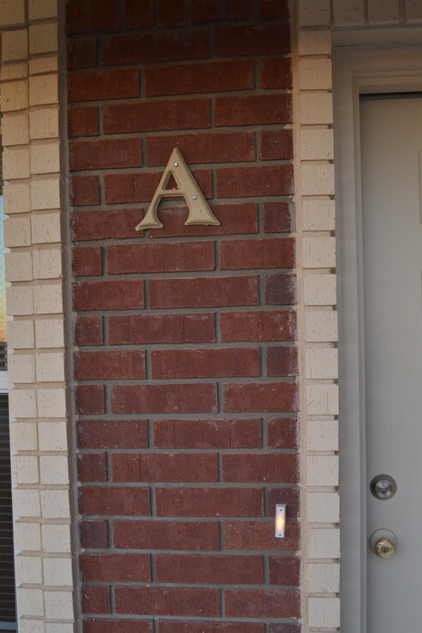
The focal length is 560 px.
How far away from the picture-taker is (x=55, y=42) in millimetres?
1858

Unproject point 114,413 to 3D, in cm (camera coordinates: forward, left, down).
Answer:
(183, 31, 31)

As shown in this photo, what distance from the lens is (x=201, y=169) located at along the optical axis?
1812 millimetres

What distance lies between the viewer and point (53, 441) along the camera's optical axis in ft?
5.98

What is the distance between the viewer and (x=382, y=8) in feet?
5.71

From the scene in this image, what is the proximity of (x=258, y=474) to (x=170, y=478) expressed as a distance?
0.93 feet

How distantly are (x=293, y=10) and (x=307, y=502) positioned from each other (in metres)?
1.52

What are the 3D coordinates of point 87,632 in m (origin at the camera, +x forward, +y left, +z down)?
(1.82, 0.41, 1.05)

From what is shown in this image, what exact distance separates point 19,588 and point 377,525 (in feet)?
4.02

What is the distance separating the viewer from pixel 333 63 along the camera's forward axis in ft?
6.07

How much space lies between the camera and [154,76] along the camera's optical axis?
185cm

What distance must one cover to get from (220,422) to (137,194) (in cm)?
77

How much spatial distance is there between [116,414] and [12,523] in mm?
588

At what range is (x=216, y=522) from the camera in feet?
5.81

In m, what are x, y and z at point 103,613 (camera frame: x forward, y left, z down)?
(1.82, 0.35, 0.98)

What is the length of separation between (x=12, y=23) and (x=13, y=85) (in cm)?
20

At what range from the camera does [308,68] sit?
1759 mm

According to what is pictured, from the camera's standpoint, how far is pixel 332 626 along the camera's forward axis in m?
1.70
